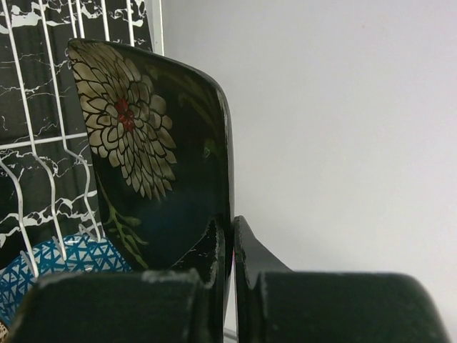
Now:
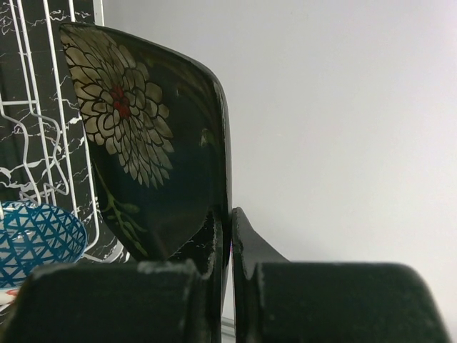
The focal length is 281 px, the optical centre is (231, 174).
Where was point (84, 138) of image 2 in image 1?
hidden
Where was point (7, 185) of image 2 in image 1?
[69, 216]
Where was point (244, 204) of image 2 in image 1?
[299, 232]
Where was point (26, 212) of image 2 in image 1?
[84, 246]
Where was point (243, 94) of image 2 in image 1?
[302, 118]
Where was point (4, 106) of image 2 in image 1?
[67, 140]
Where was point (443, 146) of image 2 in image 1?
out of view
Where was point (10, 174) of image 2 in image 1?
[71, 204]
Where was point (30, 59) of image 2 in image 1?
hidden
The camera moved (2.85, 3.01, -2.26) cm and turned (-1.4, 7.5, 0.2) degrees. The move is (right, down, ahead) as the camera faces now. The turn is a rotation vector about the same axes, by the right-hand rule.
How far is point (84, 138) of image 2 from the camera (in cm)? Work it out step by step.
In image 1: hidden, so can't triangulate
Depth ≈ 42.8 cm
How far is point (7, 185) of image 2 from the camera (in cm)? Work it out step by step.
In image 1: (69, 216)
Lens distortion: small
Corrected for the turn = (69, 216) rotated by (1.4, -7.5, -0.2) degrees = (17, 213)
Disparity in y = 213 - 185 = 28 px
Pixels from centre = 213 - 174 = 39 px
Depth = (focal length * move down - pixels from centre * move ahead) / disparity = (281 * 3.01 - 39 * (-2.26)) / 28 = (845.81 - (-88.14)) / 28 = 933.95 / 28 = 33.4 cm
